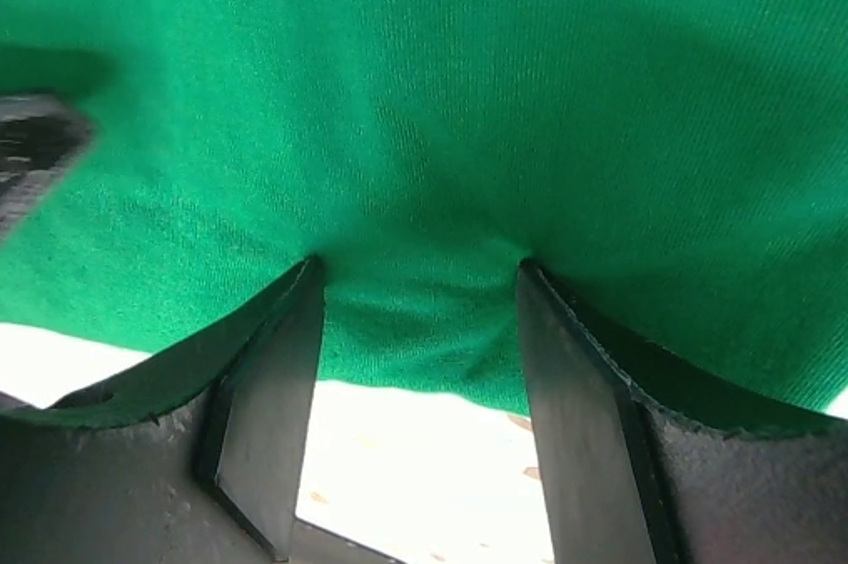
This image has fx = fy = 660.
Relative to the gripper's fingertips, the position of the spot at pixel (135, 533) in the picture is lower.
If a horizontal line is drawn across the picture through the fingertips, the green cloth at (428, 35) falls above it.
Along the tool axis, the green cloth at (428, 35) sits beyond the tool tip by 0.8 cm.
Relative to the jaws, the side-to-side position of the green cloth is 0.2 cm right.
